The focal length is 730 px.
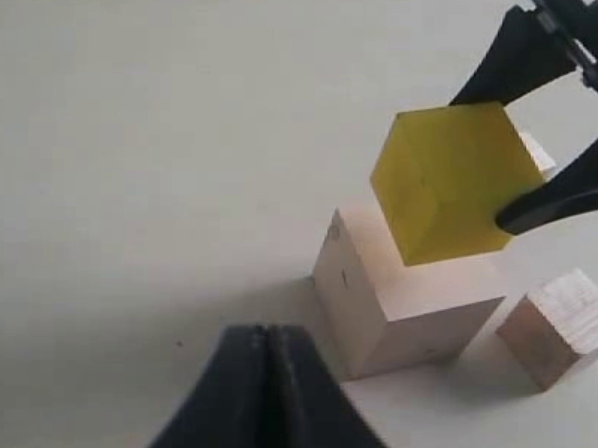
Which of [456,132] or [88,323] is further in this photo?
[88,323]

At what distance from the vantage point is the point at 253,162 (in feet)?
1.847

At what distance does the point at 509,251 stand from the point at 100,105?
33.1cm

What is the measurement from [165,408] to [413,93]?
1.158 feet

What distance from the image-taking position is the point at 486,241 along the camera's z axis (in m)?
0.385

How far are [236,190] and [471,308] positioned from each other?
19.7cm

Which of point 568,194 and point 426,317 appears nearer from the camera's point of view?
point 568,194

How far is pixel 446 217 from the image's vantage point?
1.171 feet

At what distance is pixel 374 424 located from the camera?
0.456 m

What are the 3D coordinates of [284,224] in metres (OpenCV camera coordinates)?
(-0.010, 0.000, 0.533)

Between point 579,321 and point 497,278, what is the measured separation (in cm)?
7.1

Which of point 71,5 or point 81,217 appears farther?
point 71,5

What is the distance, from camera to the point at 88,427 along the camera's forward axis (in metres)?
0.422

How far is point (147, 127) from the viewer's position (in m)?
0.563

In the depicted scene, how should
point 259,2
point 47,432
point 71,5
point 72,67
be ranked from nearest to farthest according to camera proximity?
point 47,432
point 72,67
point 71,5
point 259,2

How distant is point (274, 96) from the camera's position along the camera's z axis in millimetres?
610

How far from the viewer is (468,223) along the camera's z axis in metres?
0.365

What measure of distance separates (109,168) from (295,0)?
27.0cm

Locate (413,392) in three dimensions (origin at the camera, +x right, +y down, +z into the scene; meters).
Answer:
(0.071, 0.105, 0.474)

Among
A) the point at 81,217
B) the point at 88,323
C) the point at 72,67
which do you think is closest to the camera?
the point at 88,323

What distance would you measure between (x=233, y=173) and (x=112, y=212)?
0.315 feet

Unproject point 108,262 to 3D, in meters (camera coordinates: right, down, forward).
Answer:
(-0.127, 0.025, 0.487)

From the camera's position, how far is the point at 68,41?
604 mm
